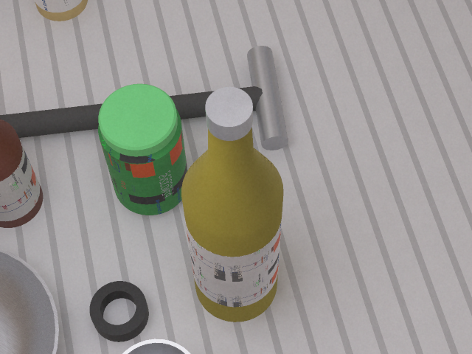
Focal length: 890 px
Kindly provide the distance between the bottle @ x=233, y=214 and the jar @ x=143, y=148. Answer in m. about 0.150 metres
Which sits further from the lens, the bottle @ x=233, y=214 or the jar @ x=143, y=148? the jar
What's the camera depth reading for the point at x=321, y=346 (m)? about 0.797 metres
